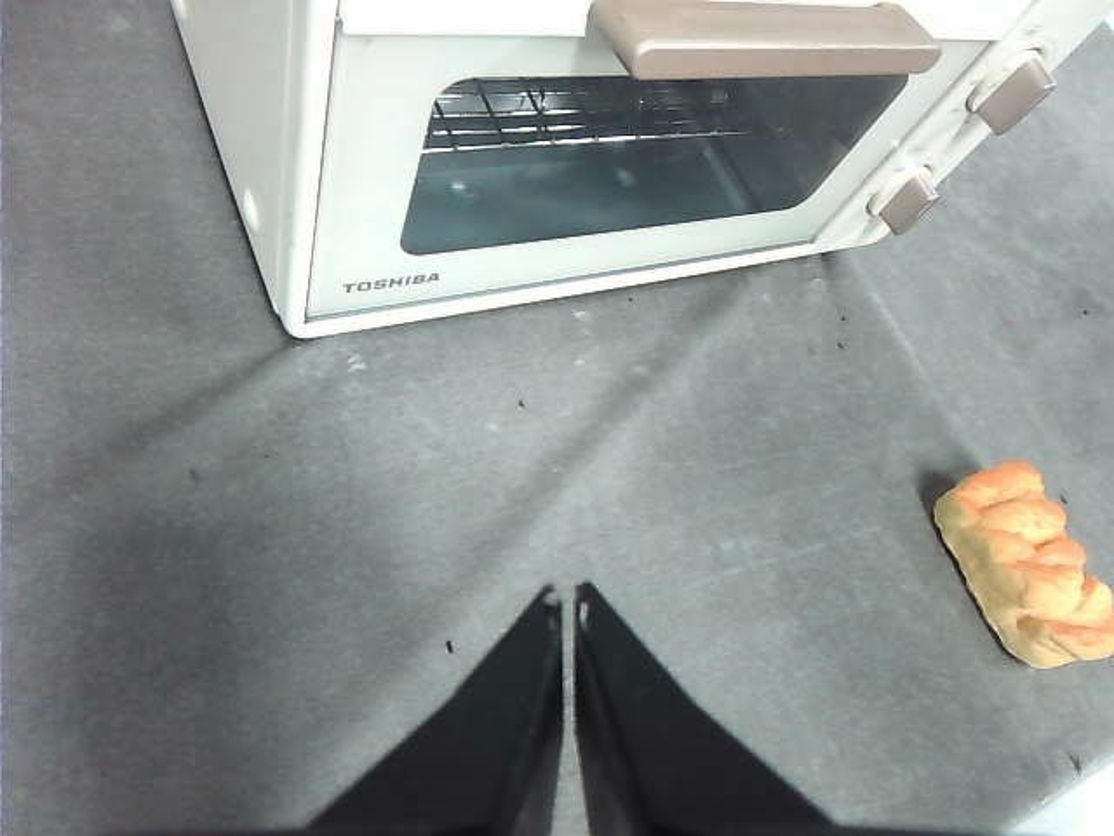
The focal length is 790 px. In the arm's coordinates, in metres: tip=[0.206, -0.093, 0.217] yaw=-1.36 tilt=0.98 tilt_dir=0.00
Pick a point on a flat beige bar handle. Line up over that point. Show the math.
Flat beige bar handle: pixel (765, 32)
Where the gripper would land: (409, 786)
Offset right in the picture ~ 0.064 m
Offset up in the picture ~ 0.188 m
Picture right, in the arm's axes = (cos(yaw), sin(yaw)) = (cos(-1.36), sin(-1.36)) = (0.209, -0.978)
Picture up, in the arm's axes = (-sin(yaw), cos(yaw)) = (0.978, 0.209)
Move = offset right * picture right + offset up * picture up = 0.064 * (0.209, -0.978) + 0.188 * (0.978, 0.209) = (0.197, -0.023) m
New position = tip + move = (0.206, -0.093) + (0.197, -0.023) = (0.403, -0.116) m
Distance to move = sqrt(0.197**2 + (-0.023)**2) = 0.198 m
Lined up already (within 0.02 m)? 0.198 >= 0.02, so no
